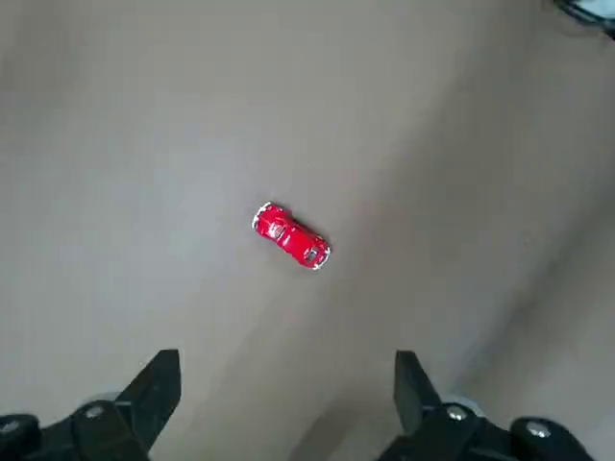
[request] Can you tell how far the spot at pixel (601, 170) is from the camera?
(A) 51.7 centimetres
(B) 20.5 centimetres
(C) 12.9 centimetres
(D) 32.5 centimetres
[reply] (A) 51.7 centimetres
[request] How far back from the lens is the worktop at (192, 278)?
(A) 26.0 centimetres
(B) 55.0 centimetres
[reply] (B) 55.0 centimetres
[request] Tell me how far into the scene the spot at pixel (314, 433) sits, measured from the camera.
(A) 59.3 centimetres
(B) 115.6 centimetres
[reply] (A) 59.3 centimetres
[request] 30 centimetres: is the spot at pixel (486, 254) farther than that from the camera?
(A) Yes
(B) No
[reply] (A) Yes
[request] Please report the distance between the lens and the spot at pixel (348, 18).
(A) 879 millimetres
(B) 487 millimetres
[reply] (B) 487 millimetres
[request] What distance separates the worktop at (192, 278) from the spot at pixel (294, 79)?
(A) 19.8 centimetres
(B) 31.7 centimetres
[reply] (B) 31.7 centimetres
